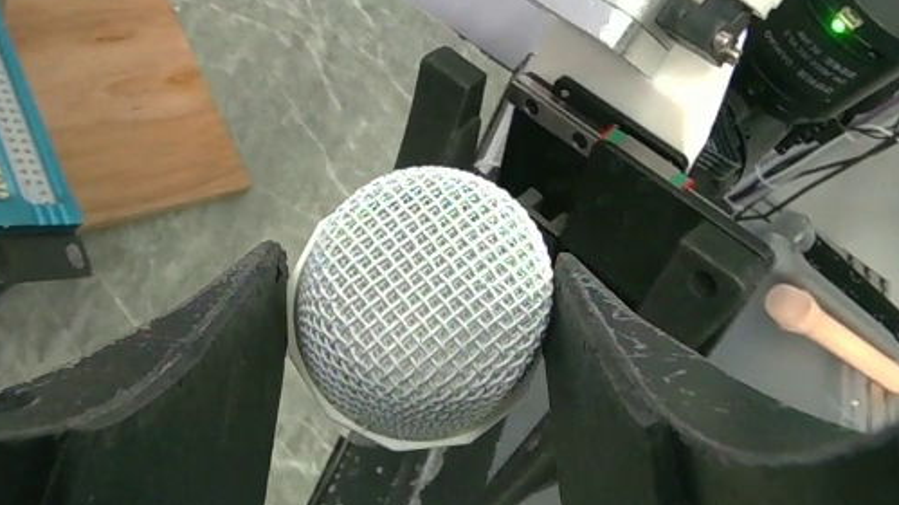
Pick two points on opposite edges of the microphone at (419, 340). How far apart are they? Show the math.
Actual size ≈ 4.7 cm
Endpoints: (419, 168), (419, 448)
Size in the image = 448 - 168 = 280 px
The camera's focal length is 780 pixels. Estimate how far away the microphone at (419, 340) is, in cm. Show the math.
Depth = focal length * actual size / size in the image = 780 * 4.7 / 280 = 13.1 cm
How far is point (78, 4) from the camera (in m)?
0.660
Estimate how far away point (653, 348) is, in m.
0.096
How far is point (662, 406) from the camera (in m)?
0.077
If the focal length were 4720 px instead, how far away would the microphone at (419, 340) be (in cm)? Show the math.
Depth = focal length * actual size / size in the image = 4720 * 4.7 / 280 = 79.2 cm
